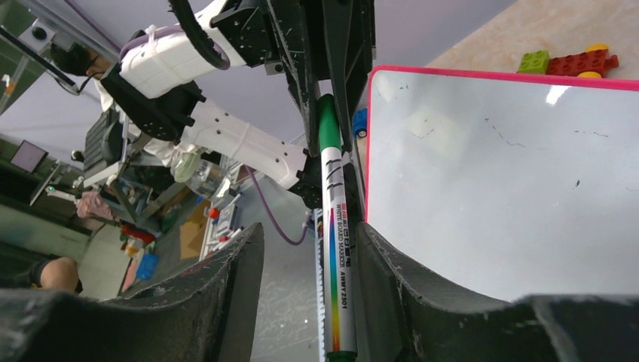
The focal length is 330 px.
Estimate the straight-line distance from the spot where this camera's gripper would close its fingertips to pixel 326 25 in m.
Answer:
0.106

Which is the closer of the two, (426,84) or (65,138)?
(426,84)

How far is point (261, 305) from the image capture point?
2.252ft

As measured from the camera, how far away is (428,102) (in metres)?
0.345

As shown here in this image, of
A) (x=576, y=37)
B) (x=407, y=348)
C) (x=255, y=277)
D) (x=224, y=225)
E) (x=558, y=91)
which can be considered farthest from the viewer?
(x=224, y=225)

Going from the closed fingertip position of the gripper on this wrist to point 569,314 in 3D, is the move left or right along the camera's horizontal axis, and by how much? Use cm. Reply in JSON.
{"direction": "right", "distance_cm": 3.0}

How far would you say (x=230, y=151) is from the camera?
51.2 centimetres

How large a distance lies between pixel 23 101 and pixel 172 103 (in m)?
3.655

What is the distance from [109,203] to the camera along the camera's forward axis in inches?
139.72

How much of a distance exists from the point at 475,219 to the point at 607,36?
0.386 metres

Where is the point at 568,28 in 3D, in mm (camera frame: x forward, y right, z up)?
(509, 393, 245)

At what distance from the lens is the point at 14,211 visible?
398.0 centimetres

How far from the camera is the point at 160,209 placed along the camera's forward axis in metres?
3.961

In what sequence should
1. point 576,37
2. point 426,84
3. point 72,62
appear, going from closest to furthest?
point 426,84, point 576,37, point 72,62

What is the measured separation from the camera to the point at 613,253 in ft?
0.714

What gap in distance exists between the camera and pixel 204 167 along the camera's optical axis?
3.545 ft

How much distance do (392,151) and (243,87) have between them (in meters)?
0.512

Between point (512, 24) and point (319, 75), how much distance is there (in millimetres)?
580

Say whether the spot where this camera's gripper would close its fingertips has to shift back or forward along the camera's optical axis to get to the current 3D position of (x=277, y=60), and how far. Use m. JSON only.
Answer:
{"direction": "forward", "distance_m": 0.081}

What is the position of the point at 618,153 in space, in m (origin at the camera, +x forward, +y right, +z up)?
(0.204, 0.189, 0.019)

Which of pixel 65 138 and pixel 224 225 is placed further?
pixel 65 138

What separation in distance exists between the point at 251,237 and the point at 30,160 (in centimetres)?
419.3

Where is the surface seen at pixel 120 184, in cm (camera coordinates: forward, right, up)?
(377.3, -233.0, -1.3)

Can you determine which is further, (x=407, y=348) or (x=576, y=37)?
(x=576, y=37)

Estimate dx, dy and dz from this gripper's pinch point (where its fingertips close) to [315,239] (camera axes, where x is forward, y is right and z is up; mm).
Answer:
(522, -5, -95)

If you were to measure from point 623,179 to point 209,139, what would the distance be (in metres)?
0.466

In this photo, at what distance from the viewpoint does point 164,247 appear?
3471mm
